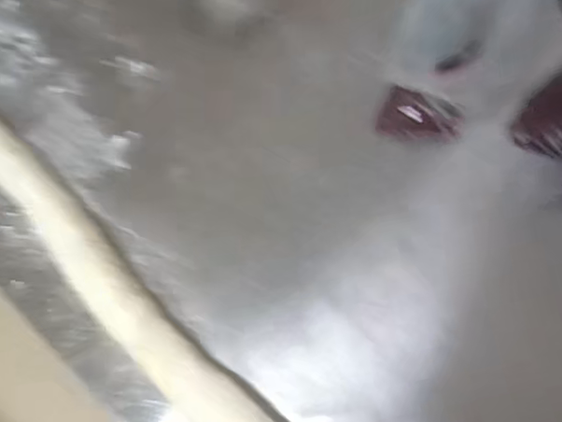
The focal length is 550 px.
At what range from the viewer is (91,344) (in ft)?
2.01

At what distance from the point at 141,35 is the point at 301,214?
37.0 cm

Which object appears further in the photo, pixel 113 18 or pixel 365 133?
pixel 113 18

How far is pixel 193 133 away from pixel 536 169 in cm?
45.9

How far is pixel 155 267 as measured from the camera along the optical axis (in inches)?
25.65

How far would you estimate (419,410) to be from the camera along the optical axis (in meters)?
0.59

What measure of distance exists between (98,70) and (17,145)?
0.16 m

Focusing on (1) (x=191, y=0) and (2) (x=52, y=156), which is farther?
(1) (x=191, y=0)

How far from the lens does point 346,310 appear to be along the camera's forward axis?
2.110 ft

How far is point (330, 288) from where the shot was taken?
658 mm

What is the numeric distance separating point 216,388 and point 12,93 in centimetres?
47.5

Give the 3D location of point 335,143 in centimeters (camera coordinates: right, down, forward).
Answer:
(7.3, -9.0, 72.9)

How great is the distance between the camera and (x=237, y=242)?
68.3cm

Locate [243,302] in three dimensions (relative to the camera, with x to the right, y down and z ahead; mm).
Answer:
(-44, 107, 651)

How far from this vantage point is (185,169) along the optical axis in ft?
2.35

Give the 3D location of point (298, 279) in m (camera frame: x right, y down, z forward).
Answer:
(0.021, 0.083, 0.666)

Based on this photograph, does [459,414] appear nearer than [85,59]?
Yes

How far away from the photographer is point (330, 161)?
0.72 m

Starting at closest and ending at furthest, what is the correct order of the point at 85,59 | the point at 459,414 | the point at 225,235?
the point at 459,414, the point at 225,235, the point at 85,59

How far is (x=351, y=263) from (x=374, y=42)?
0.954ft

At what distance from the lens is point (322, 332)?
633mm

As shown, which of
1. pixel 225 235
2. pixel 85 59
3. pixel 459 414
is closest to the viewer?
pixel 459 414

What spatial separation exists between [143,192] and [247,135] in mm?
161
